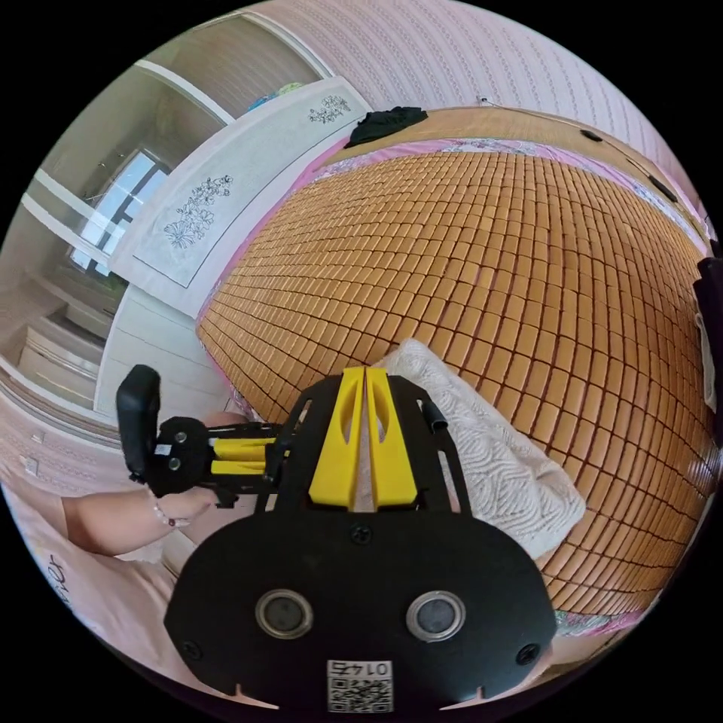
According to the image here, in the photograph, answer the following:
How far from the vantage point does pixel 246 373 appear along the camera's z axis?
0.447 meters

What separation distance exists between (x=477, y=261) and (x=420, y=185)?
1.063 ft

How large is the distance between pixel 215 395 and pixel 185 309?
62.3cm

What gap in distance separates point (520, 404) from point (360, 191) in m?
0.693

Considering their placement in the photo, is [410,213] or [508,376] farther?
[410,213]

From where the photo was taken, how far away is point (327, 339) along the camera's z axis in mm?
361

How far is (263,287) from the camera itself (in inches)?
21.88

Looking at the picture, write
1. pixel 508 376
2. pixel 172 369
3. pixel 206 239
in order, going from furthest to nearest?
pixel 172 369 → pixel 206 239 → pixel 508 376

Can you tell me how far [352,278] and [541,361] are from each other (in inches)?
13.33

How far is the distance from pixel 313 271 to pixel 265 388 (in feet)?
0.926

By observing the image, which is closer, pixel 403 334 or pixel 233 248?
pixel 403 334

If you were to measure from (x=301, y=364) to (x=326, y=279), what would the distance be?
0.189 meters

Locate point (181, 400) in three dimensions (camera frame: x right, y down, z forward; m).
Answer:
(-1.169, 0.197, 1.059)

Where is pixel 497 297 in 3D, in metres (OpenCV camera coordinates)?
(0.184, -0.099, 0.249)

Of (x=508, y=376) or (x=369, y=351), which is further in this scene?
(x=369, y=351)

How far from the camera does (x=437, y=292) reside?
0.293 meters

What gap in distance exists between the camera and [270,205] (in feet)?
2.986

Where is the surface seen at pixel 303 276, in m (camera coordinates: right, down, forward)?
(-0.145, -0.220, 0.468)

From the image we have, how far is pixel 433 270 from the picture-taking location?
310 millimetres

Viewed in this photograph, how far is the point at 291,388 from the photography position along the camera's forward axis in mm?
361

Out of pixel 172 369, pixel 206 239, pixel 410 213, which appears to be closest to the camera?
pixel 410 213

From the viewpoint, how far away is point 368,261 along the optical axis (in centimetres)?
38.2

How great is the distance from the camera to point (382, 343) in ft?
1.003
